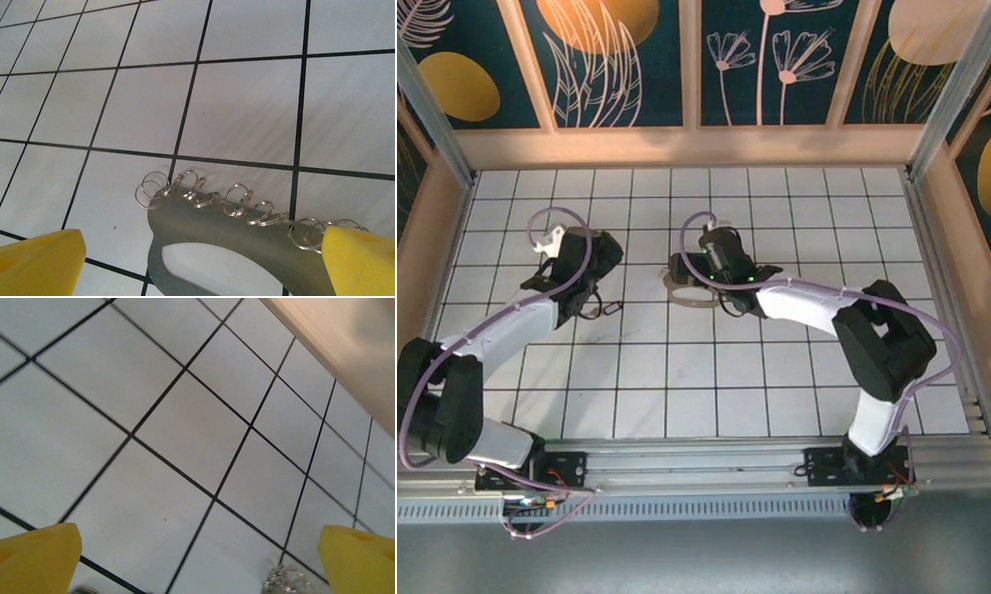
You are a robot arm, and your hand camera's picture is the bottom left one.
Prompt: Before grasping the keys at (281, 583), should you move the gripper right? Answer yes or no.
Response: Yes

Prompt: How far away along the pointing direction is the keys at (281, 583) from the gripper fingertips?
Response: The keys at (281, 583) is 3.6in ahead.

